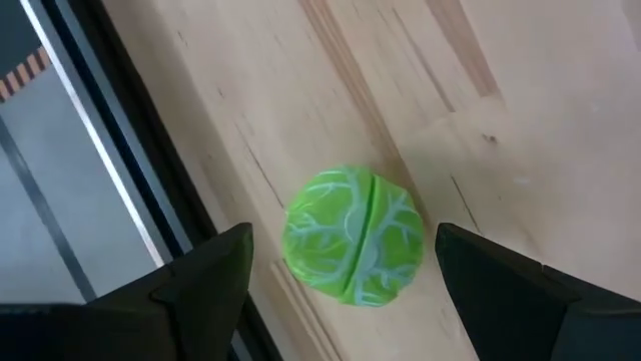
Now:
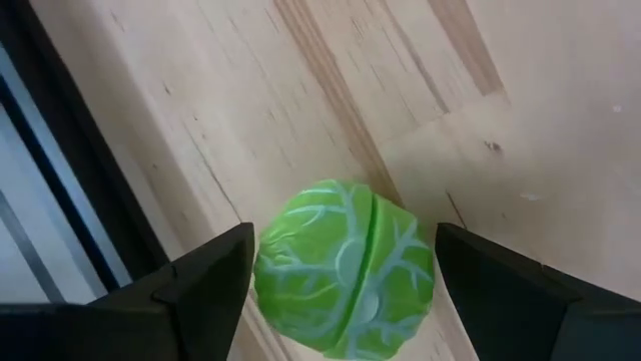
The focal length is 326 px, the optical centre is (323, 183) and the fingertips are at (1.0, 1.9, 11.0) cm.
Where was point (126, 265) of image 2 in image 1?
[189, 236]
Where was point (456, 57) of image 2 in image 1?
[460, 66]
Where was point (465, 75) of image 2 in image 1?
[466, 80]
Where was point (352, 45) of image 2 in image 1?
[374, 57]
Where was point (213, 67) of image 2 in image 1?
[259, 75]
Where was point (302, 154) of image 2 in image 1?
[331, 146]
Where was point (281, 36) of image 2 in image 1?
[316, 49]
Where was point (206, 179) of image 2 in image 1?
[252, 167]
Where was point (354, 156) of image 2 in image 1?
[375, 149]
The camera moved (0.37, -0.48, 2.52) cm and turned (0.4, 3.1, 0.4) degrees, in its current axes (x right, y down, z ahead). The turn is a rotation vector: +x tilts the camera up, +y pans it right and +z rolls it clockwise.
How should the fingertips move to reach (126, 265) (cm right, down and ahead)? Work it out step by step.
In image 1: (189, 236)
Lens distortion: small
Without the rotation = (189, 236) rotated by (-0.4, -3.1, -0.4) degrees = (168, 241)
Disparity in x = 168 - 126 = 42 px
Pixels from centre = 168 - 323 = -155 px
Depth = (focal length * move right - pixels from centre * move ahead) / disparity = (326 * 0.37 - (-155) * 2.52) / 42 = (120.62 - (-390.6)) / 42 = 511.22 / 42 = 12.2 cm
Right of the camera = (x - centre x) * depth / focal length = (126 - 323) * 12.2 / 326 = -7.4 cm
Down from the camera = (y - centre y) * depth / focal length = (265 - 183) * 12.2 / 326 = 3.1 cm
From the fingertips = (right, down, depth) - fingertips = (-7.4, 3.1, 12.2) - (1.0, 1.9, 11.0) = (-8.4, 1.2, 1.2) cm
Would the fingertips close on that exact spot? no
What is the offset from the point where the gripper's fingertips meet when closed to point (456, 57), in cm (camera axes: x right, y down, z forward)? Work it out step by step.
In image 1: (460, 66)
Lens distortion: small
Without the rotation = (460, 66) rotated by (-0.4, -3.1, -0.4) degrees = (439, 70)
Disparity in x = 439 - 456 = -17 px
Pixels from centre = 439 - 323 = 116 px
Depth = (focal length * move right - pixels from centre * move ahead) / disparity = (326 * 0.37 - 116 * 2.52) / (-17) = (120.62 - 292.32) / (-17) = -171.7 / (-17) = 10.1 cm
Right of the camera = (x - centre x) * depth / focal length = (456 - 323) * 10.1 / 326 = 4.1 cm
Down from the camera = (y - centre y) * depth / focal length = (57 - 183) * 10.1 / 326 = -3.9 cm
From the fingertips = (right, down, depth) - fingertips = (4.1, -3.9, 10.1) - (1.0, 1.9, 11.0) = (3.1, -5.8, -0.9) cm
Would the fingertips close on that exact spot? no
